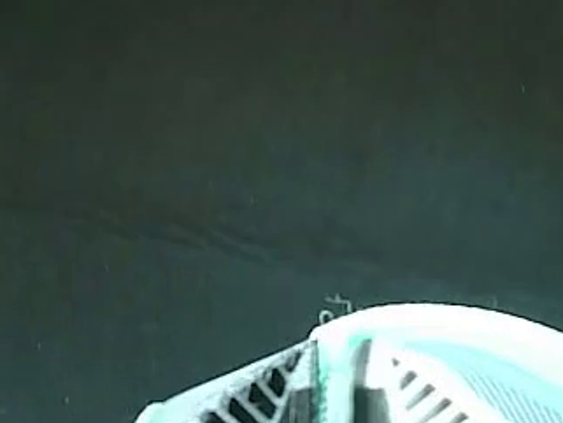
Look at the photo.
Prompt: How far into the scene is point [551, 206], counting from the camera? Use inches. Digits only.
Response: 11.4

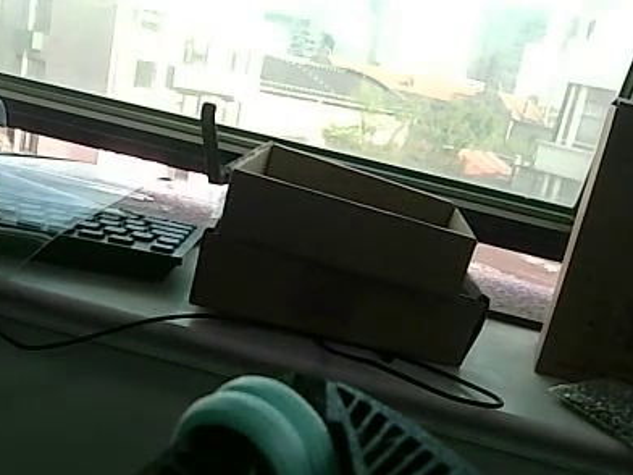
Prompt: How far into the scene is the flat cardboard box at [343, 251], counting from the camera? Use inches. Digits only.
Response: 18.6

